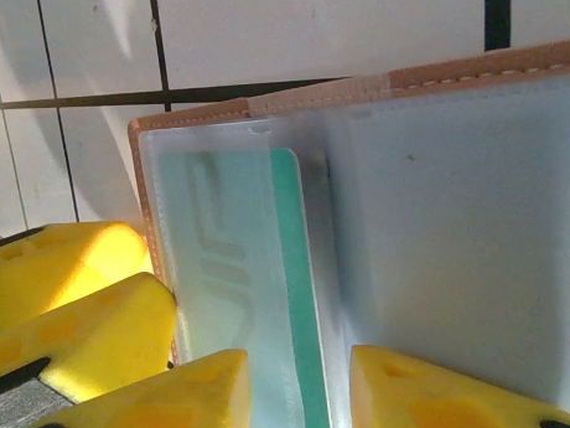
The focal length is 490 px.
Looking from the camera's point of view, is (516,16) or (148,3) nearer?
(516,16)

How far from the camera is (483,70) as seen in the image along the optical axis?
7.1 cm

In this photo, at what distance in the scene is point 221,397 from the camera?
72 millimetres

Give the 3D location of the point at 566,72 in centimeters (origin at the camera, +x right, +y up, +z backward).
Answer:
(3.7, 1.8, -6.3)

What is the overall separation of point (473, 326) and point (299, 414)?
51mm

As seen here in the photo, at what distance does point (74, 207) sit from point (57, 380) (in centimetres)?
13.7

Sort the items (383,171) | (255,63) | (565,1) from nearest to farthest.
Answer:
(565,1) → (383,171) → (255,63)

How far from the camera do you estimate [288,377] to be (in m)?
0.112

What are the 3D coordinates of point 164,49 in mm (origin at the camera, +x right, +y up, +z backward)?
(-35, 48, -139)

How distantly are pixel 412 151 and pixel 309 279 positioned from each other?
0.112 feet

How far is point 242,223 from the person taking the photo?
4.39 inches

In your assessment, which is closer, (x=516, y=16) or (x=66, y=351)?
(x=516, y=16)

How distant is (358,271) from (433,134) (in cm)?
3.1

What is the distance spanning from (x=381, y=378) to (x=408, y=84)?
4.8cm

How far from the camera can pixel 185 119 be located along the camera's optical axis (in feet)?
0.446

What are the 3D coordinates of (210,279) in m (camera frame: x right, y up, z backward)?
(-0.019, -0.017, -0.128)

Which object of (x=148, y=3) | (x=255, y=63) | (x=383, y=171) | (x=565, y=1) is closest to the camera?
(x=565, y=1)

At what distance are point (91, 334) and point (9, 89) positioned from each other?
0.210 meters

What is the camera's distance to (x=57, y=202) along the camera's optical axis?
0.250 metres

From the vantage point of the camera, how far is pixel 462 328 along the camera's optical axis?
0.082 metres

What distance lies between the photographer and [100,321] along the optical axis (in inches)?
4.77

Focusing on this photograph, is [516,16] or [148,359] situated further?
[148,359]

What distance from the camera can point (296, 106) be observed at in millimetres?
100
